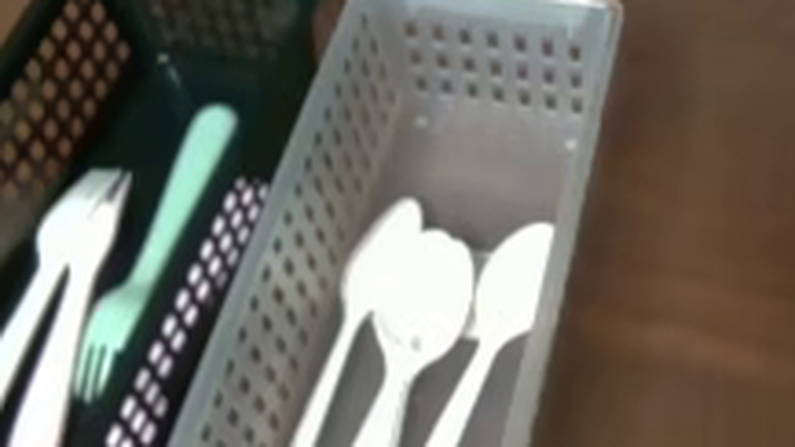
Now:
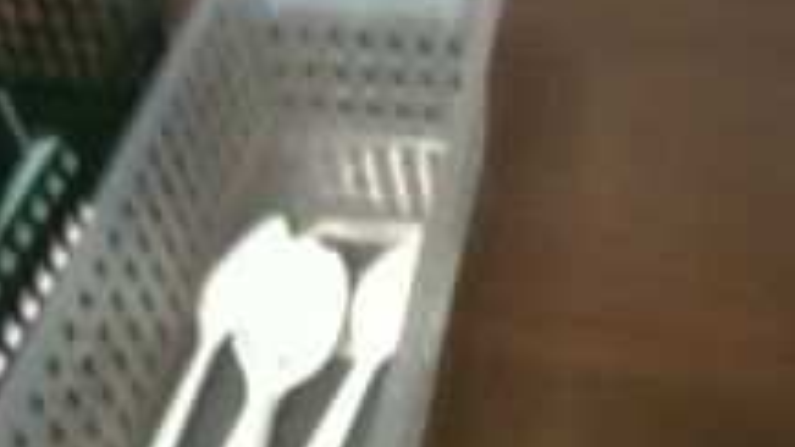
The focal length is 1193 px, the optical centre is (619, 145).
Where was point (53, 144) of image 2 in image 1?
[214, 114]
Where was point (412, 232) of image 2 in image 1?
[535, 225]
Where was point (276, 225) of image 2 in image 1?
[410, 208]
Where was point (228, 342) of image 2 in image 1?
[369, 321]
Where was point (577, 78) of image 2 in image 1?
[686, 64]
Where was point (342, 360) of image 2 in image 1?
[468, 341]
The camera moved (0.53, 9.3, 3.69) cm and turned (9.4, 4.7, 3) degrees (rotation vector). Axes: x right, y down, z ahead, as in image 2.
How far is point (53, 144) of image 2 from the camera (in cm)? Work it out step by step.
Match in image 1: (214, 114)
Lens distortion: small
With the camera's turn undone = (214, 114) rotated by (-9.4, -4.7, -3) degrees = (100, 338)
Shift in y = 338 − 144 = 194 px
Pixels from centre = 338 − 145 = 193 px
Depth = (focal length × move down − pixels from centre × move ahead) ÷ shift = (1193 × 9.3 − 193 × 3.69) ÷ 194 = (11094.9 − 712.17) ÷ 194 = 10382.73 ÷ 194 = 53.5 cm
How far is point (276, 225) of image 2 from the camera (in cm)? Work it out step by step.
Match in image 1: (410, 208)
Lens distortion: small
With the camera's turn undone = (410, 208) rotated by (-9.4, -4.7, -3) degrees = (310, 425)
Shift in y = 425 − 225 = 200 px
Pixels from centre = 425 − 145 = 280 px
Depth = (focal length × move down − pixels from centre × move ahead) ÷ shift = (1193 × 9.3 − 280 × 3.69) ÷ 200 = (11094.9 − 1033.2) ÷ 200 = 10061.7 ÷ 200 = 50.3 cm
